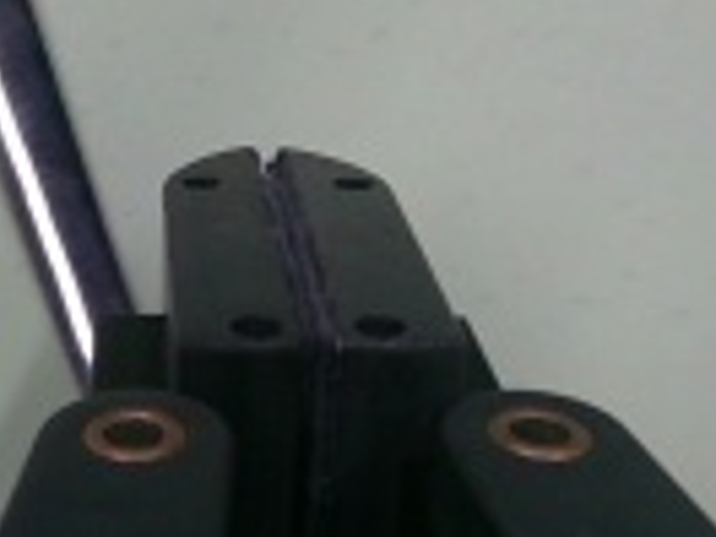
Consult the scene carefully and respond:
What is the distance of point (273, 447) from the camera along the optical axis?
83mm

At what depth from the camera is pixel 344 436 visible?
0.083 metres

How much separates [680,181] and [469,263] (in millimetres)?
26

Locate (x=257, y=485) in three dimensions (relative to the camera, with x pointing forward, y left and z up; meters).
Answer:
(0.083, 0.007, -0.015)

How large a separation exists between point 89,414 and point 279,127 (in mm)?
61

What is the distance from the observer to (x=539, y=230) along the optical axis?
13.1 cm

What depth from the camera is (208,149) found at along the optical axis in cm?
13.0

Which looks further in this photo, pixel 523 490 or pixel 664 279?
pixel 664 279

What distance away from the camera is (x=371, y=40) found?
138 mm

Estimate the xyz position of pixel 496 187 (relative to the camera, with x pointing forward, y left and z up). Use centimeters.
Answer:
(13.2, -1.4, 0.9)

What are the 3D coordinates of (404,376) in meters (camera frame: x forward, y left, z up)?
(0.083, -0.003, -0.008)

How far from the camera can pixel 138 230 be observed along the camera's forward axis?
0.124 meters

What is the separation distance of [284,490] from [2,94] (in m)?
0.067

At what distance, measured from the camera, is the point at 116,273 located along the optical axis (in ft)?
0.400

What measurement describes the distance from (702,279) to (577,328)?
0.049 ft

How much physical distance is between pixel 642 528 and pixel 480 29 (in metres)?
0.082

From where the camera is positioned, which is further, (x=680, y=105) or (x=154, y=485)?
(x=680, y=105)

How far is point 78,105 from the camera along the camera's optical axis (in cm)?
13.0

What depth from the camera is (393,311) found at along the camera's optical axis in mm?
86

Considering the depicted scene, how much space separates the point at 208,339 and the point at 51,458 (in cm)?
1.5
